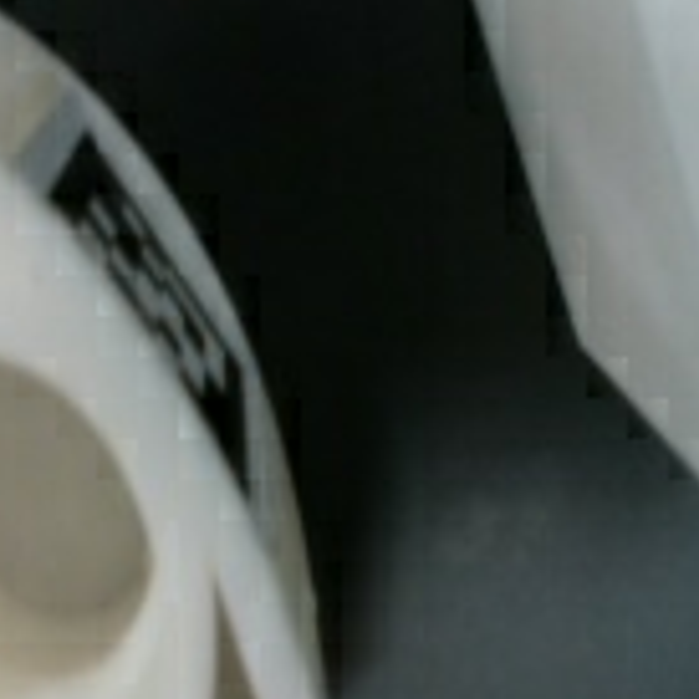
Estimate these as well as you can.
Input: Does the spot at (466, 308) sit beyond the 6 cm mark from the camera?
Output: yes
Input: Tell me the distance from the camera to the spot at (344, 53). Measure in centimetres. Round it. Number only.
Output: 9
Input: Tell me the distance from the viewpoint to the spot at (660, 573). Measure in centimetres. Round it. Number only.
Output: 10
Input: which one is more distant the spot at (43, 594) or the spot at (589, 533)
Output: spot at (589, 533)
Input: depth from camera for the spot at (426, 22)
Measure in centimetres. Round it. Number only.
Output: 9
